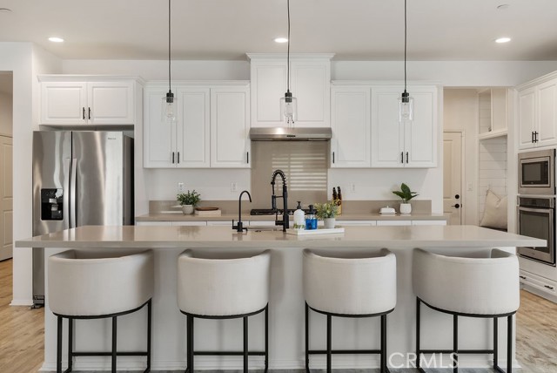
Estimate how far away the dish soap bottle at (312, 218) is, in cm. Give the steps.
Opposite edges: (311, 204), (311, 229)
True size ≈ 18.3 cm
Apparent size = 229 - 204 = 25 px
Focal length ≈ 500 px
Distance = focal length * true size / apparent size = 500 * 18.3 / 25 = 366.0 cm
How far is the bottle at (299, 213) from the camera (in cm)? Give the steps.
Opposite edges: (299, 201), (299, 229)
True size ≈ 20.3 cm
Apparent size = 229 - 201 = 28 px
Distance = focal length * true size / apparent size = 500 * 20.3 / 28 = 362.5 cm
